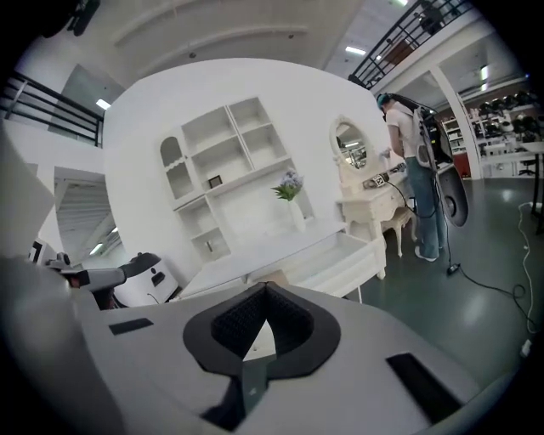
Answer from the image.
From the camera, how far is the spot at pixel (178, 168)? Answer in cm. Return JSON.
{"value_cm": 85.9}
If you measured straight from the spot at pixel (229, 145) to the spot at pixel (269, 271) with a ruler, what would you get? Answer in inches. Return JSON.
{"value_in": 38.9}
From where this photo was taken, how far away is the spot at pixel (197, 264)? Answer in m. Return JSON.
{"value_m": 1.122}
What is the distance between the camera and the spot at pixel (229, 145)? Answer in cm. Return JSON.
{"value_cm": 96.2}
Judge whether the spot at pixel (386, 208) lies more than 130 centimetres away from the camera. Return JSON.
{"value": false}
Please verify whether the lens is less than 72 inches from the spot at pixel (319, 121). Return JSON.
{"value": true}
